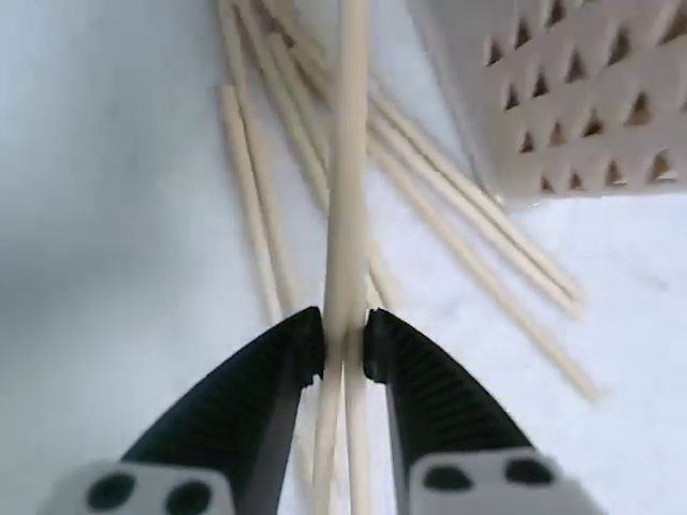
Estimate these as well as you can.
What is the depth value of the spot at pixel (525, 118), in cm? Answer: Depth: 16 centimeters.
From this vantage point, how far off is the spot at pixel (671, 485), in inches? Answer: 9 inches from the camera.
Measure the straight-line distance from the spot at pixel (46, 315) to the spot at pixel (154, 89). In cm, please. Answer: Estimated: 9 centimeters.
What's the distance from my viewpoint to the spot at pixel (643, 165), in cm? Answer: The camera is 13 centimeters from the spot at pixel (643, 165).
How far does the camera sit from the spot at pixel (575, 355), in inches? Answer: The spot at pixel (575, 355) sits about 9 inches away.
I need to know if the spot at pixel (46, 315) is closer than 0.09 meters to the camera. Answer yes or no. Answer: No.
